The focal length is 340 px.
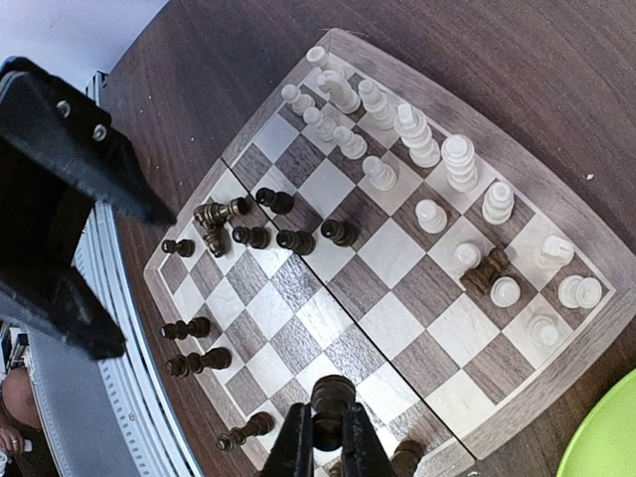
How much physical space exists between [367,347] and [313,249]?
0.070m

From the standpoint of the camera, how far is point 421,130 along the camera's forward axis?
0.150 meters

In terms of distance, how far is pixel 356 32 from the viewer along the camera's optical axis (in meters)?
0.255

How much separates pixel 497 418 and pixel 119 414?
42.1 centimetres

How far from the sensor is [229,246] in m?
0.249

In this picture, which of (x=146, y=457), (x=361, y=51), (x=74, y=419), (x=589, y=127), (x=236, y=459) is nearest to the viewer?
(x=589, y=127)

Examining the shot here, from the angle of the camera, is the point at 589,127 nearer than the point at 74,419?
Yes

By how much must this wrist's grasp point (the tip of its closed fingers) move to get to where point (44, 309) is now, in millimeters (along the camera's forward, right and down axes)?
(-16, -85, -32)

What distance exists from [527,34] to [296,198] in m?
0.215

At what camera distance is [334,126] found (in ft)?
0.711

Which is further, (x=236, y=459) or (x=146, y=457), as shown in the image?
(x=146, y=457)

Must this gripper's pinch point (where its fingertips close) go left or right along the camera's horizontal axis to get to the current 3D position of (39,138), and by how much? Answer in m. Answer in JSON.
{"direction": "left", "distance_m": 0.086}

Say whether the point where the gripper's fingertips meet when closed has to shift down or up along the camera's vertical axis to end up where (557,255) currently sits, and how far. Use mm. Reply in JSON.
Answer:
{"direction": "up", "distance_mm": 46}

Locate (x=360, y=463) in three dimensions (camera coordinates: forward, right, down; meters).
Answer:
(0.060, 0.008, 0.048)

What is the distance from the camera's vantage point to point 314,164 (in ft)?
0.738

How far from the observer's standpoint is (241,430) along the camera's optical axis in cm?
19.0

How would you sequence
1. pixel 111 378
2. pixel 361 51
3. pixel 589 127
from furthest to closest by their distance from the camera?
pixel 111 378
pixel 361 51
pixel 589 127

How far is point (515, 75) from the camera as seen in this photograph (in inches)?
7.57

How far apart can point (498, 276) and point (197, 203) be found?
0.232 metres

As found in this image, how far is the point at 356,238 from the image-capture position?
203 millimetres

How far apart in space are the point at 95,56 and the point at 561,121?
0.712 m

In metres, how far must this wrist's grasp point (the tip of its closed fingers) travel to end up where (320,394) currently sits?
0.008

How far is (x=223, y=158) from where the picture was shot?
0.867 ft

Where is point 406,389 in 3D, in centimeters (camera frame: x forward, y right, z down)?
(17.7, 4.8, 8.8)

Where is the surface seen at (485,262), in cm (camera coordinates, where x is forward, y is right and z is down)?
(16.0, 8.4, 1.4)

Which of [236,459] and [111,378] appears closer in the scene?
[236,459]

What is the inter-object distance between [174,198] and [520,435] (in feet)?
1.194
